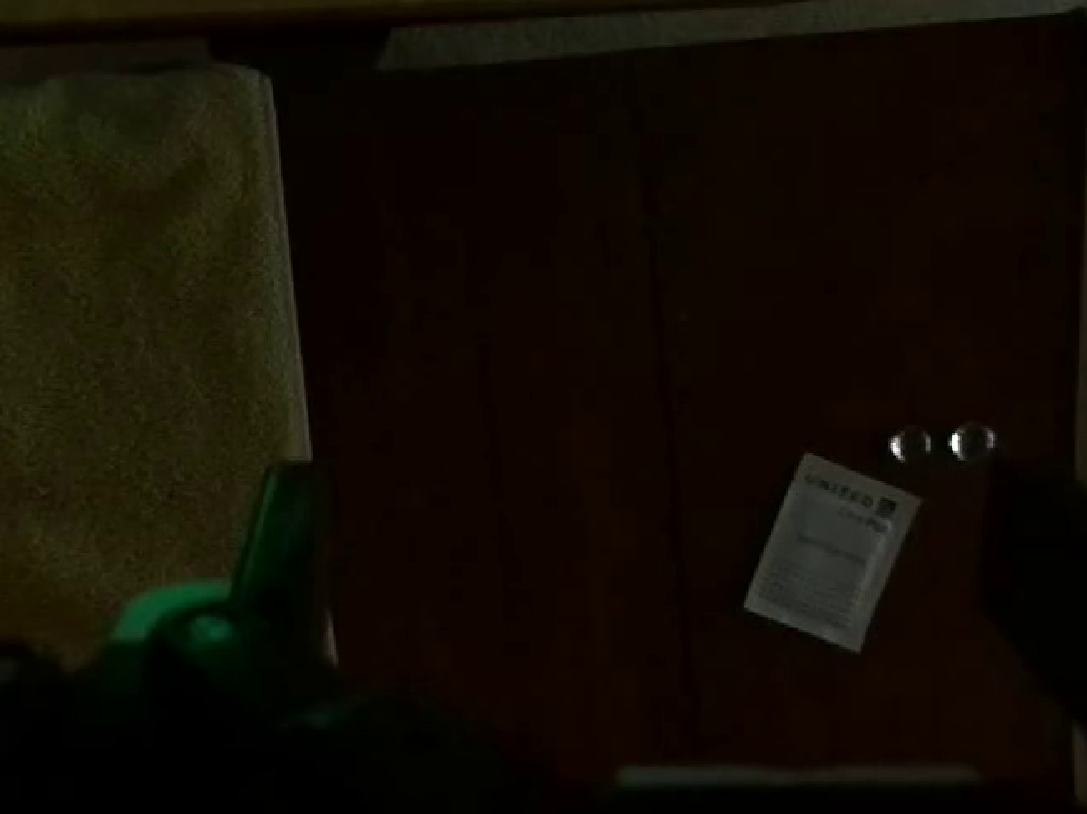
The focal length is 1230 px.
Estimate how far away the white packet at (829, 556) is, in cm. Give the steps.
Real size ≈ 7.7 cm
Edges: (799, 631), (863, 475)
Apparent size = sqrt((863 - 799)^2 + (631 - 475)^2) = 169 px
Distance from the camera = focal length * real size / apparent size = 1230 * 7.7 / 169 = 56.0 cm
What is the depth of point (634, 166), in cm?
53.5
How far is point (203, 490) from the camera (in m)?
0.509
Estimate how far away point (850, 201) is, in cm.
54.8
